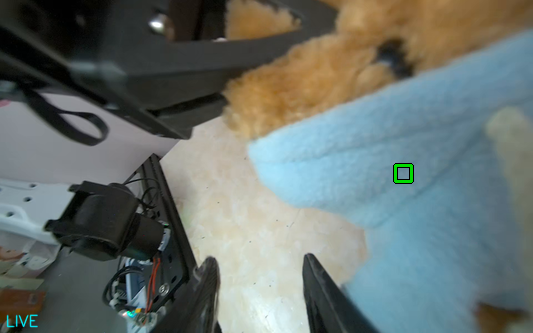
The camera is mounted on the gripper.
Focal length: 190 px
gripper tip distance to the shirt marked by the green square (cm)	7.5
